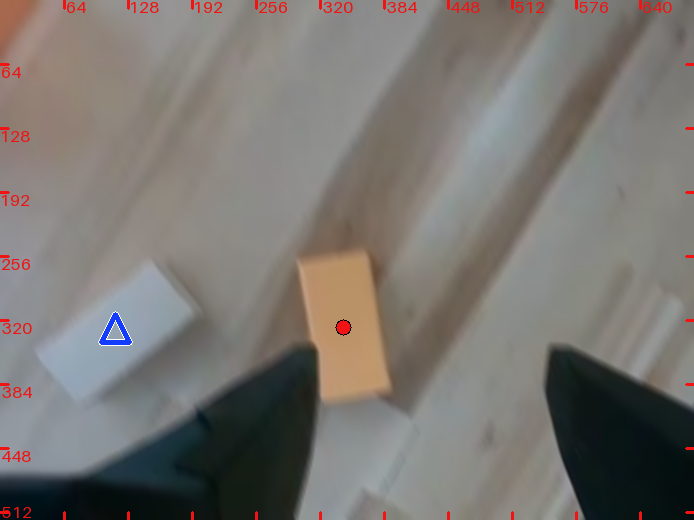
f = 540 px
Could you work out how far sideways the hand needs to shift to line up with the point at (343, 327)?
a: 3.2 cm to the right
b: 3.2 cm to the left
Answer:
b: 3.2 cm to the left
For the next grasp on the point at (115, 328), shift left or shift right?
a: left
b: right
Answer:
a: left
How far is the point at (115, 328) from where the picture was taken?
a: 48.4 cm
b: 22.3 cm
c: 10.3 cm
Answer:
b: 22.3 cm
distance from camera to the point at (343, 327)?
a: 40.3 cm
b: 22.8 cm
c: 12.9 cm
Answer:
b: 22.8 cm
